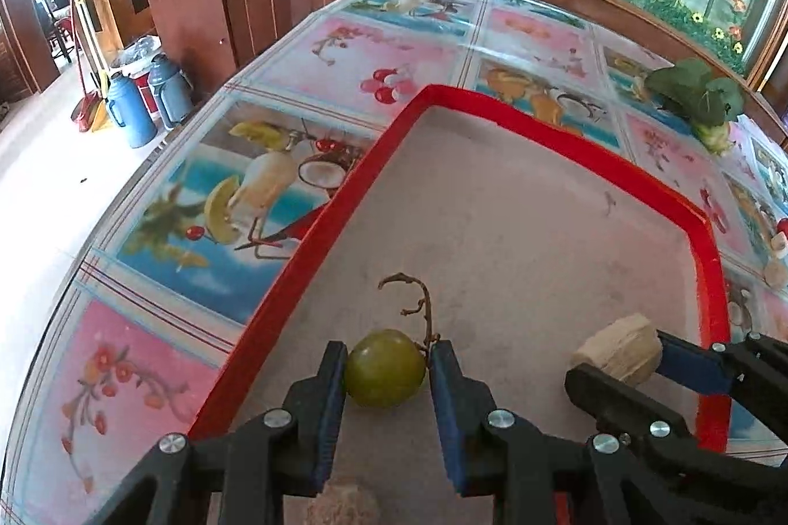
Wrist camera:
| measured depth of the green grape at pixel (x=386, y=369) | 10.4 centimetres |
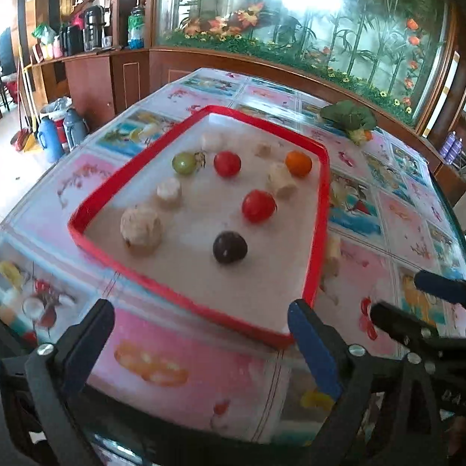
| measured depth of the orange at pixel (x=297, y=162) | 25.8 centimetres |
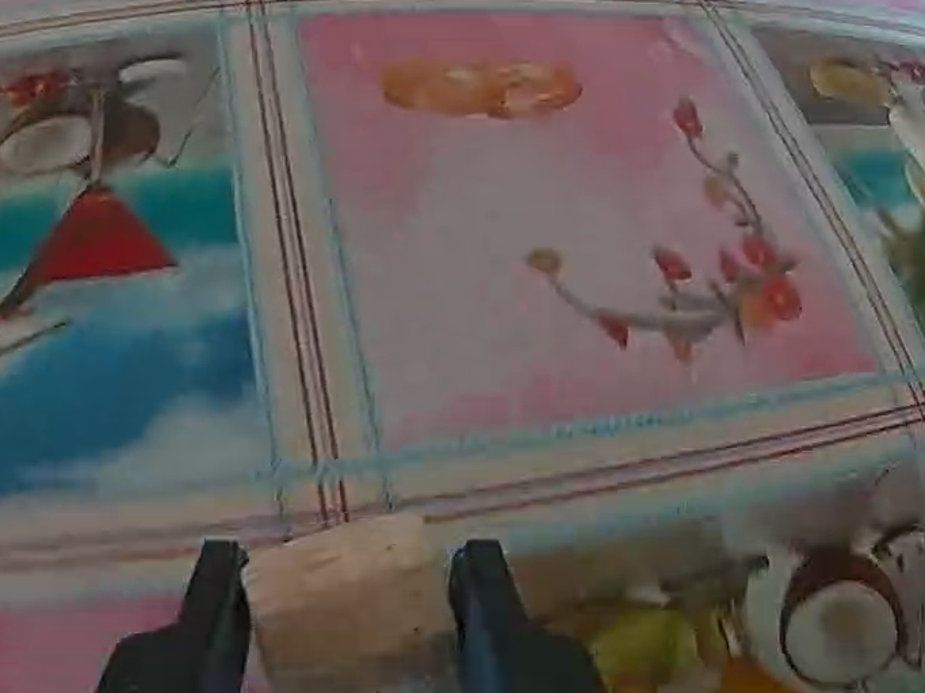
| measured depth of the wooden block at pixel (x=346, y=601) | 10.1 centimetres |
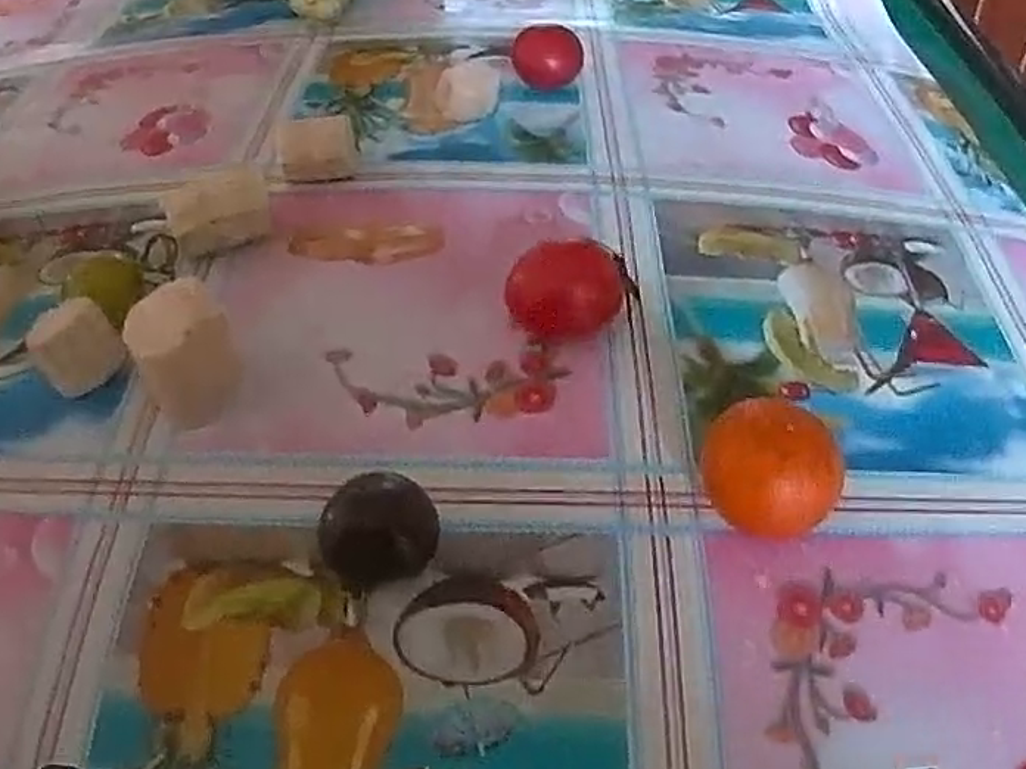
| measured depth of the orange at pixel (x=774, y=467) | 20.4 centimetres |
